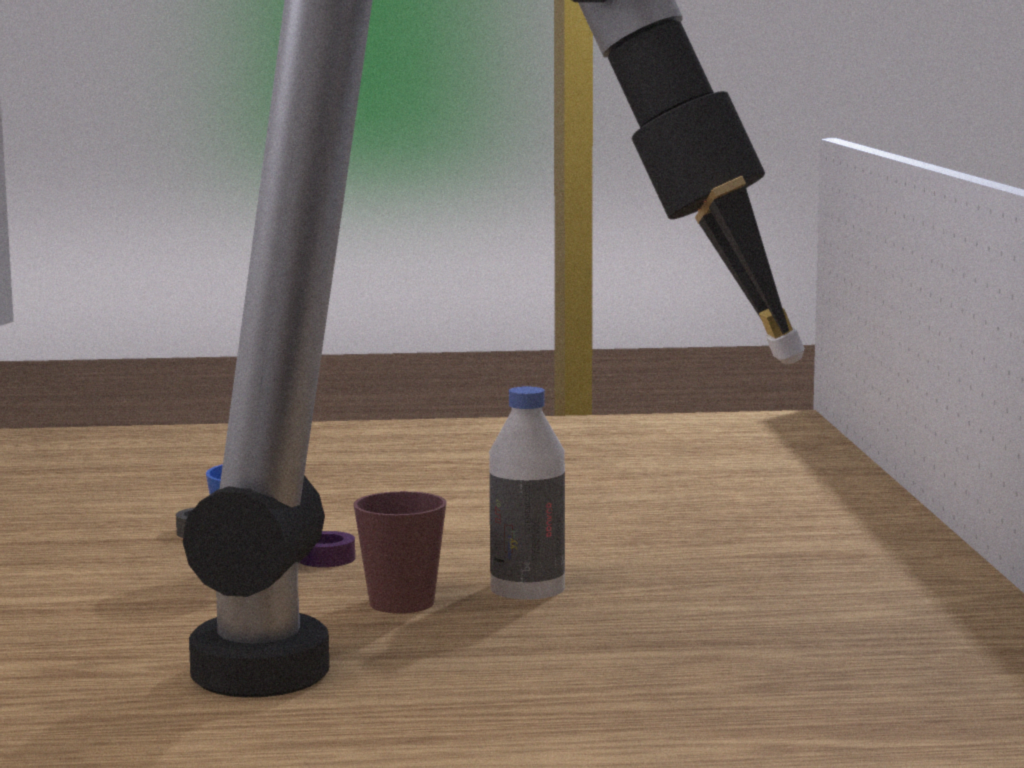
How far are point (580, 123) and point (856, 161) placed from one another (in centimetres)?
89.3

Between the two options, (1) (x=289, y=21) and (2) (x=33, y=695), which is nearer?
(1) (x=289, y=21)

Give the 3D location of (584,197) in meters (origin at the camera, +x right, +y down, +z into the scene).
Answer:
(0.114, -0.293, 2.953)

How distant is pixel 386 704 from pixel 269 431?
212 mm

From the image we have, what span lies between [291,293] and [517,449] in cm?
31.7

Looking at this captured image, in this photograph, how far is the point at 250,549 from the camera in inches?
52.76

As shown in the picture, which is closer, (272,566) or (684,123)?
(684,123)

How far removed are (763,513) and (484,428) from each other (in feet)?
1.563

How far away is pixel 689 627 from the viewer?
1.506 m

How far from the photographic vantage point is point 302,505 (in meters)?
1.377

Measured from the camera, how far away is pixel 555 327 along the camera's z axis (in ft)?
10.294

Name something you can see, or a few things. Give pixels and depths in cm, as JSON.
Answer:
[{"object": "cup", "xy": [400, 548], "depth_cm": 152.6}]

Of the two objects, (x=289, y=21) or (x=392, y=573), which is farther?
(x=392, y=573)

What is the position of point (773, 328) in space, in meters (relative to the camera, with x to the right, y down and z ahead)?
(0.174, -0.037, 1.251)

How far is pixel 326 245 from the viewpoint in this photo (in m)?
1.315

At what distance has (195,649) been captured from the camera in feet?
4.497

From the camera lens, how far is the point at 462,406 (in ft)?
17.851

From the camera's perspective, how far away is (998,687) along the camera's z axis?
1369mm
